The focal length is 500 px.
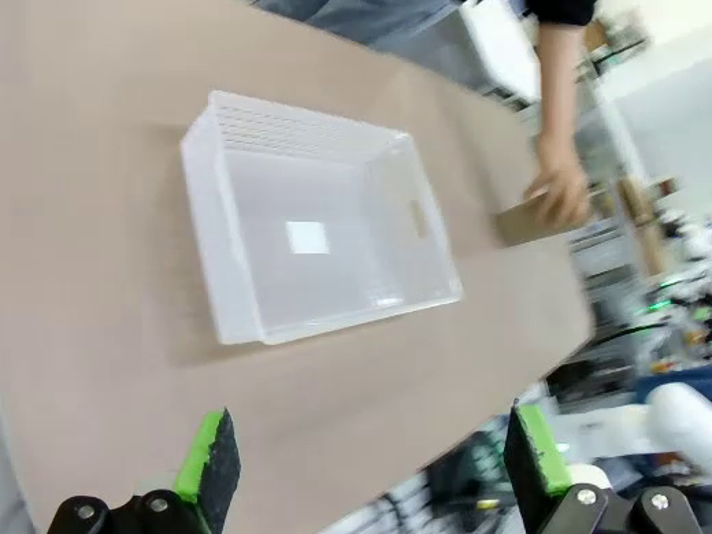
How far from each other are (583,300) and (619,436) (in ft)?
1.161

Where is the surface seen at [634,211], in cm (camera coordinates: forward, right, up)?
(212.3, 134.2, 26.8)

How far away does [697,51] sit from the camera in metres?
3.123

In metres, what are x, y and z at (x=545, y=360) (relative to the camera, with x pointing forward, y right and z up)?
(0.858, 0.349, -0.173)

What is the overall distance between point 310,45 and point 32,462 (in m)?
0.579

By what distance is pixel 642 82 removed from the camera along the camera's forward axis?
3.528 m

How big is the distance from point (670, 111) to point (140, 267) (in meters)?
4.816

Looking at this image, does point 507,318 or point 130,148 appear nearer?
point 130,148

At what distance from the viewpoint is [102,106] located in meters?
0.380

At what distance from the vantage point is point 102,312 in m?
0.341

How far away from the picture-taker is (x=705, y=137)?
3.636 metres

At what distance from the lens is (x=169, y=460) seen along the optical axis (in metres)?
0.342

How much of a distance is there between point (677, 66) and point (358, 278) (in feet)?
13.655

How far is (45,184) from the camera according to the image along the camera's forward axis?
1.079 feet

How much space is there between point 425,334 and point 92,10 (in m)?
0.528

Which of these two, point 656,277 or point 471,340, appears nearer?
point 471,340

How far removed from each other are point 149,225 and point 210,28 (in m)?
0.256

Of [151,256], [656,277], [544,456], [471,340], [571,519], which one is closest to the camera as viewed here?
[571,519]

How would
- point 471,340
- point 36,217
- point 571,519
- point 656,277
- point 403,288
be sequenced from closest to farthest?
point 571,519, point 36,217, point 403,288, point 471,340, point 656,277

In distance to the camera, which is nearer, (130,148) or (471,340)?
(130,148)

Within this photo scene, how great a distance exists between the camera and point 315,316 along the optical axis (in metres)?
0.496

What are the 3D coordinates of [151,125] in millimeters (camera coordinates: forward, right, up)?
(415, -187, 129)

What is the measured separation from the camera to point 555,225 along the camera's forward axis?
2.536 ft
